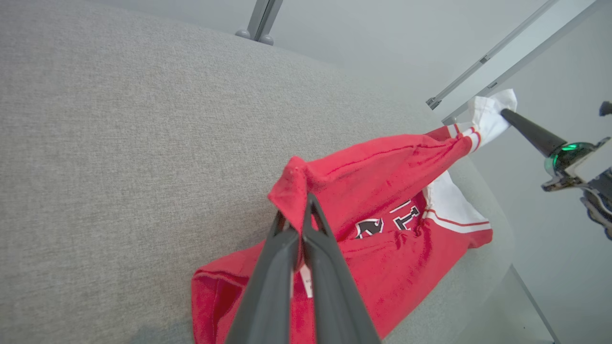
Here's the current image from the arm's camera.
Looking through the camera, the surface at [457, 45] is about 92.1 cm away.
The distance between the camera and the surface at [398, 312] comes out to 21.1 cm.
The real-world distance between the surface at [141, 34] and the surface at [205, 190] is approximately 20.4 cm.
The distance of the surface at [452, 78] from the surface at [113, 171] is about 137.6 cm.
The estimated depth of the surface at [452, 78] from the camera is 110.9 cm.
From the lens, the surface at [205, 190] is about 18.6 cm away.
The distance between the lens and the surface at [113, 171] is 15.9 cm.
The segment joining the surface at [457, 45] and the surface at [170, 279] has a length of 122.9 cm.
